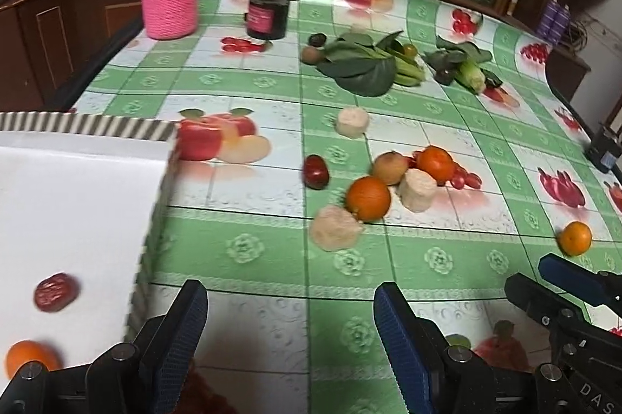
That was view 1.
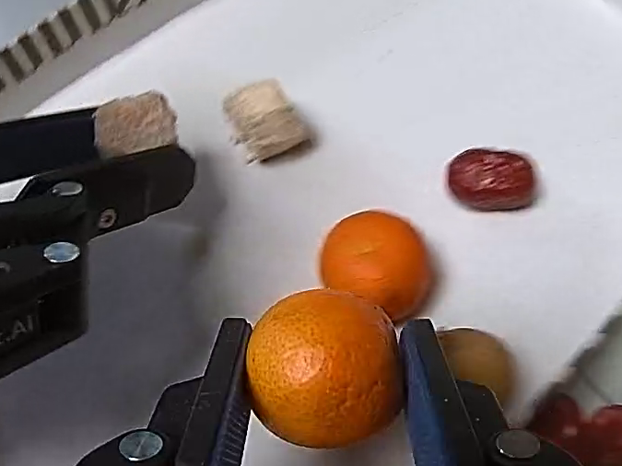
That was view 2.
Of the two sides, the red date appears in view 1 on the left.
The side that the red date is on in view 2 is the right.
